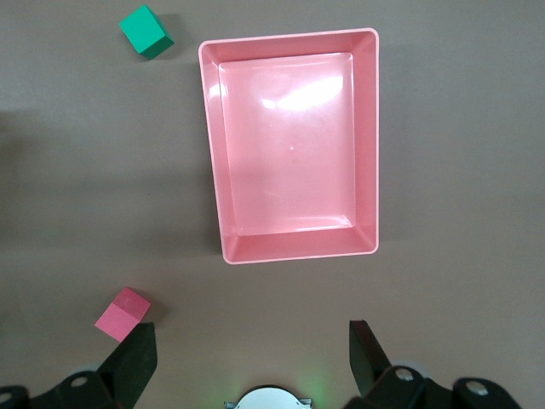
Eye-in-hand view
Prompt: Give me the range from the camera to the pink tray at pixel (289, 252). Tell me briefly.
Response: Looks like 20.7 inches.

Prompt: Estimate the real-world distance between the pink tray at pixel (289, 252) and pixel (343, 20). Answer in a sentence.
Response: My estimate is 14.8 inches.

Prompt: Tell me which of pixel (228, 66) and pixel (215, 313) is more distant from the lens. Answer in a sentence.
Response: I think pixel (215, 313).

Prompt: Please tell me the depth of pixel (14, 100) as seen from the camera. Tell me briefly.
Response: About 21.2 inches.

Prompt: Can you estimate how far pixel (228, 66) is from pixel (304, 270)? Tell me briefly.
Response: Roughly 15.0 inches in a straight line.

Prompt: What is the depth value of pixel (233, 137)? Tell me briefly.
Response: Maybe 22.0 inches.

Prompt: Can you tell how far pixel (524, 36) is from the camera? Tell me briefly.
Response: 20.4 inches from the camera.

